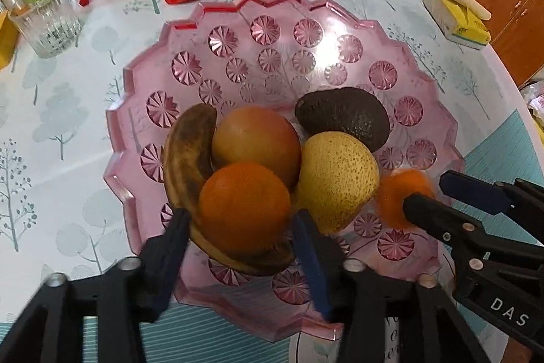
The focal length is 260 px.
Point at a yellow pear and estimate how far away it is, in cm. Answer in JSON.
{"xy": [337, 176], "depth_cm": 14.3}
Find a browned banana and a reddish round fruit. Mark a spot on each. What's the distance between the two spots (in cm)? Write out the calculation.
Browned banana: pixel (185, 155), depth ≈ 15.4 cm
Reddish round fruit: pixel (257, 143), depth ≈ 15.2 cm
Gap across the image ≈ 4.3 cm
Depth gap = 15.4 - 15.2 = 0.2 cm
Distance = √(gap across the image² + depth gap²) = √(4.3² + 0.2²) = 4.3 cm
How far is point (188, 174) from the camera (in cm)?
14.8
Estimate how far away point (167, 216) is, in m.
0.152
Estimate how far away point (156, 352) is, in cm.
15.6
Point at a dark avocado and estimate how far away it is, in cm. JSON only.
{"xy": [345, 117], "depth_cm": 18.2}
